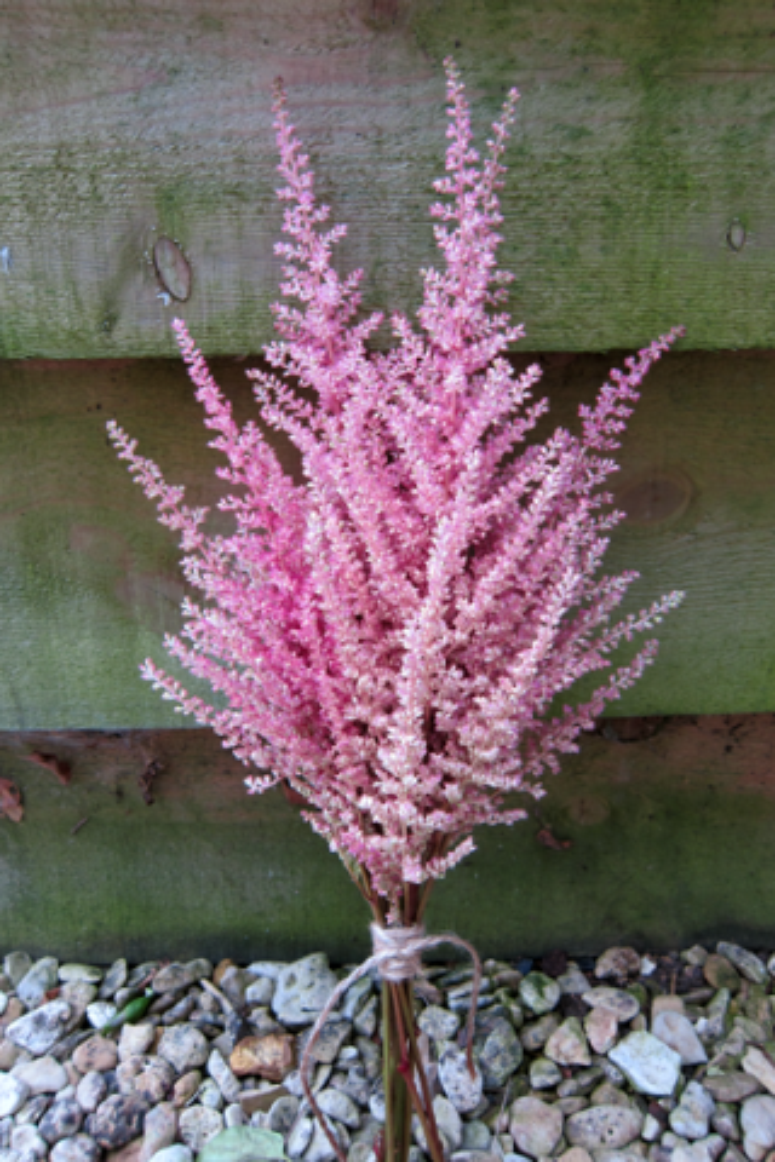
### What depth would a depth sensor at the camera report for the grey stone seen at 604,1126? Reply in plain English.
Depth: 502 millimetres.

### Tell me how far into the scene the astilbe flower plume seen at 400,548 sits, measured from the camera. Reply in plain English.
393 millimetres from the camera.

### Camera-wise, the spot at 25,298 or the spot at 730,942, which is closer? Reply in plain English.
The spot at 25,298.

### The spot at 333,679 is how far from the camera? Reply in plain English.
It's 385 millimetres away.

### How far from the camera would you say the spot at 250,296 is? Reply in plain English.
I'd estimate 454 millimetres.

